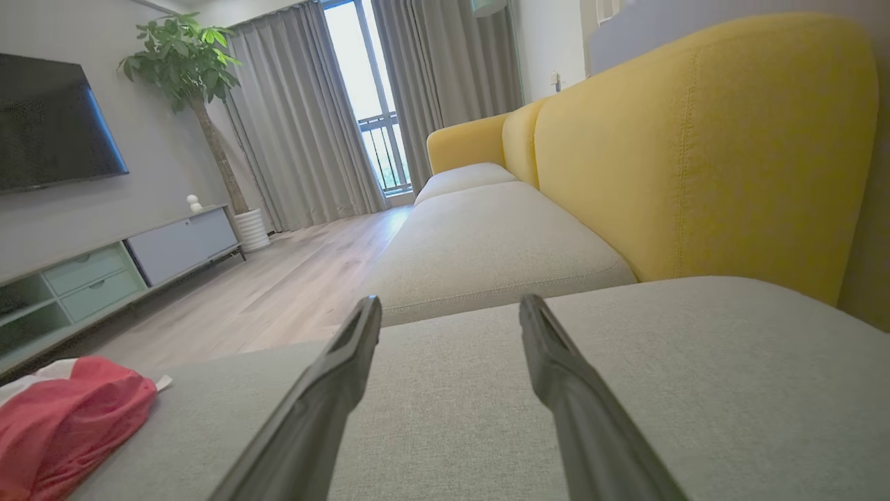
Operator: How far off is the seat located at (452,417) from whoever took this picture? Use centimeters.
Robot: 28.6 centimeters
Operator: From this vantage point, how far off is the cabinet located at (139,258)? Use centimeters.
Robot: 196.9 centimeters
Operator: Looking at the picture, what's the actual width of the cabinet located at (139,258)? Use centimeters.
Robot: 32.7 centimeters
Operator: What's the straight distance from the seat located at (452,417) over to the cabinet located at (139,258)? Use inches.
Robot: 98.0 inches
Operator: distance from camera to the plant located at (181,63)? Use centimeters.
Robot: 252.7 centimeters
